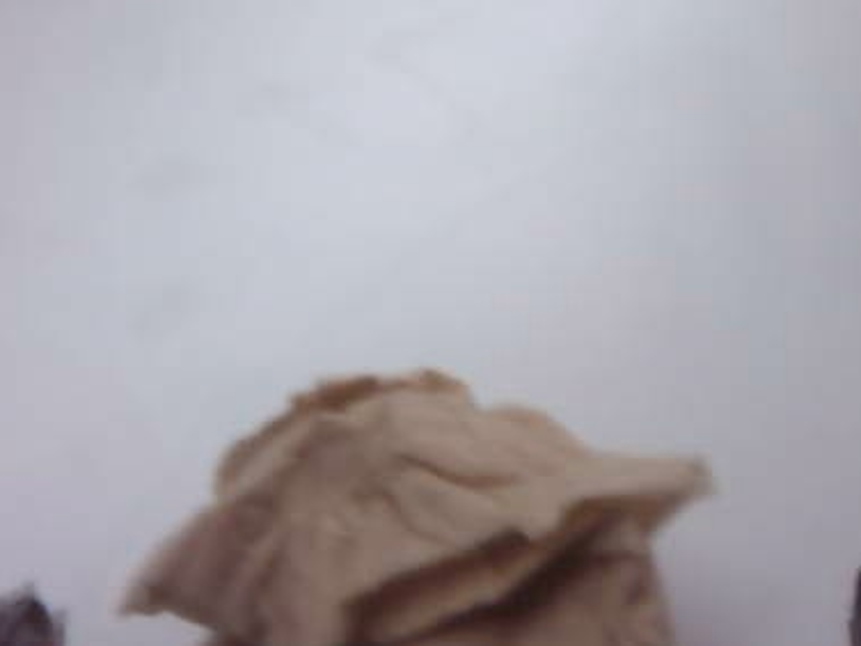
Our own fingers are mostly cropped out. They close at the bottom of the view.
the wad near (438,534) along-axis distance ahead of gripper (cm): 2.3
